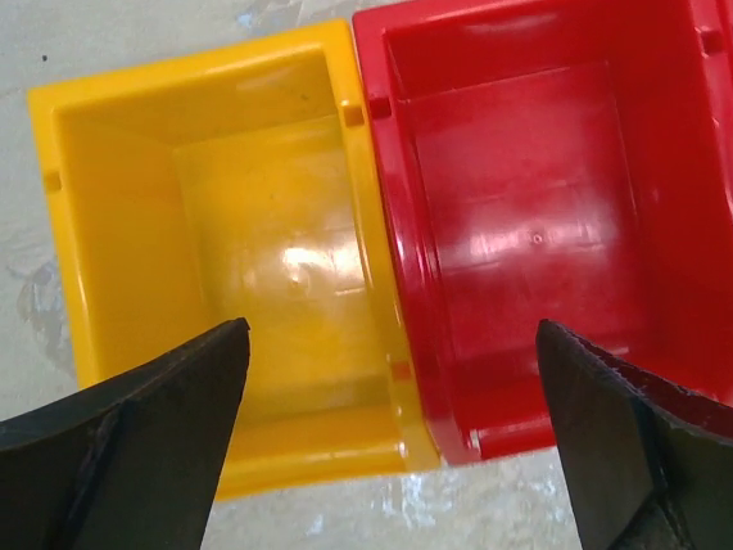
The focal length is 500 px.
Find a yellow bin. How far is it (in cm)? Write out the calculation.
Pixel: (117, 256)
Endpoints: (182, 58), (274, 489)
Size in the image = sqrt((274 - 182)**2 + (489 - 58)**2) = 441 px
Actual size ~ 17.3 cm
Distance = focal length * actual size / size in the image = 500 * 17.3 / 441 = 19.6 cm
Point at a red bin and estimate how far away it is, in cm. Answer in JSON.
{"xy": [565, 190], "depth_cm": 23.8}
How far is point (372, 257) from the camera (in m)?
0.169
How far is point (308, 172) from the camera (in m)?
0.248
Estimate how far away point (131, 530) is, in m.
0.085
